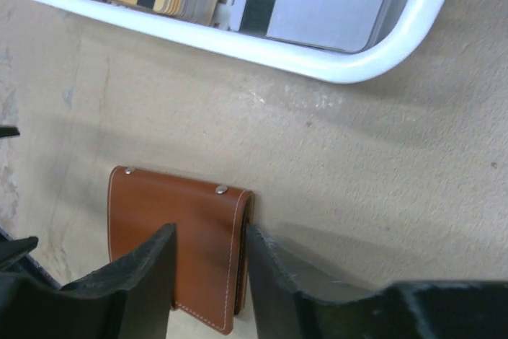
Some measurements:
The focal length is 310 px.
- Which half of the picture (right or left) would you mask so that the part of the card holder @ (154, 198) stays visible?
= right
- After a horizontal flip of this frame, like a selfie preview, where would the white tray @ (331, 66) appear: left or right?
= left
